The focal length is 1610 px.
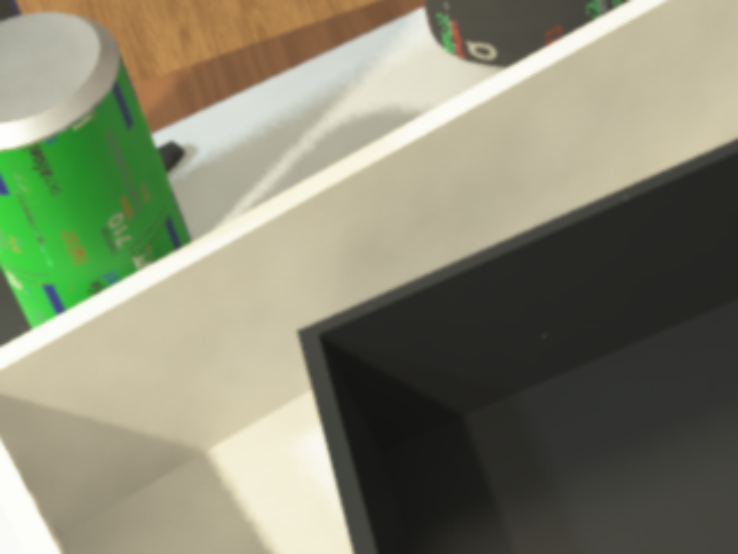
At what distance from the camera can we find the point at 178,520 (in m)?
0.470

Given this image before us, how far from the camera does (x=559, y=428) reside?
0.438 metres

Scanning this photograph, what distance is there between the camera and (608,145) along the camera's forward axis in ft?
1.633

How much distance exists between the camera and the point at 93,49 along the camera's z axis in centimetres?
41.1

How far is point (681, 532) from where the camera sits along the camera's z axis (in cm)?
39.8

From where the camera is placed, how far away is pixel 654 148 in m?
0.510

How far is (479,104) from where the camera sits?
458 millimetres
